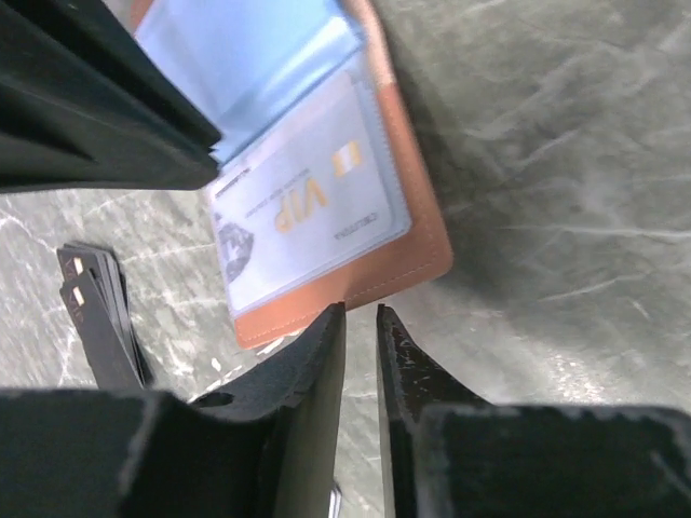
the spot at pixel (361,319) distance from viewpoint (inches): 7.3
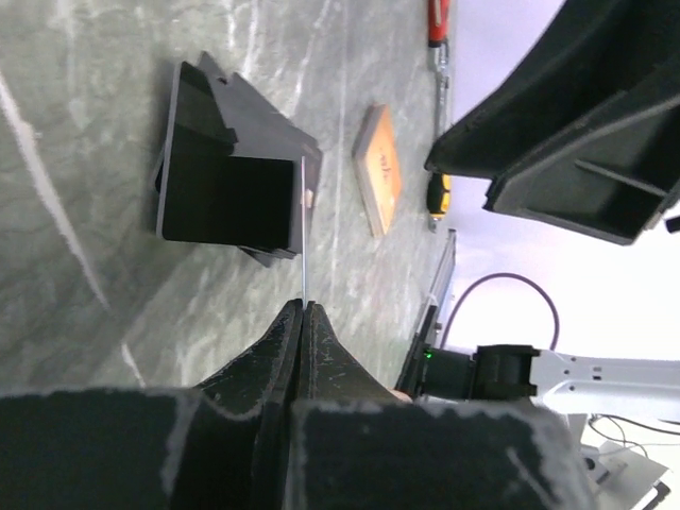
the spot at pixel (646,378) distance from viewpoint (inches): 18.1
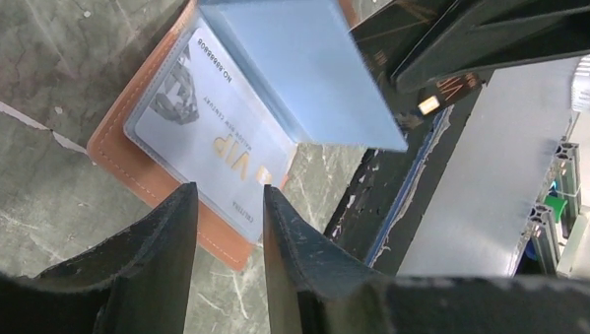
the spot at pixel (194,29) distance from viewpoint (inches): 6.5
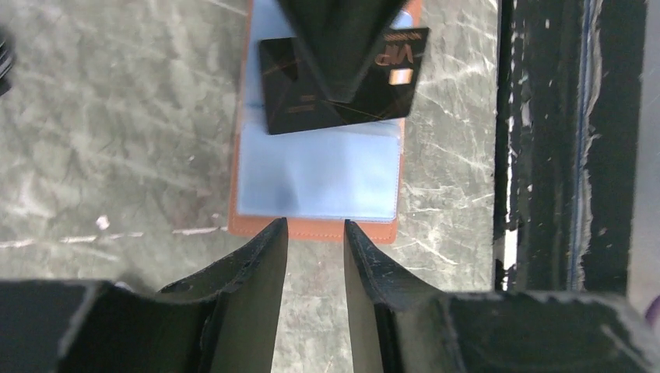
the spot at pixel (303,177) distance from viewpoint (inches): 7.4
